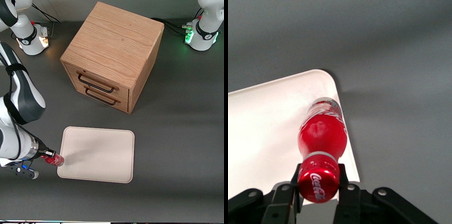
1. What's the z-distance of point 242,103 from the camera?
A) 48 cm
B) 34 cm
B)
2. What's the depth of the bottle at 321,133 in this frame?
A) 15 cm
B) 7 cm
A)
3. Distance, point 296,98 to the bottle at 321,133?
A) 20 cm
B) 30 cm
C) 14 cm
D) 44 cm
A)
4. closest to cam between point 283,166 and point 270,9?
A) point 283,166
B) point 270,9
B)
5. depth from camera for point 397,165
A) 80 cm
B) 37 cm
B)
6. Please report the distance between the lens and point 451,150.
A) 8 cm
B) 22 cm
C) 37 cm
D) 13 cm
C)
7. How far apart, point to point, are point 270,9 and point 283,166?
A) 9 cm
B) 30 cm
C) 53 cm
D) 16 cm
B)
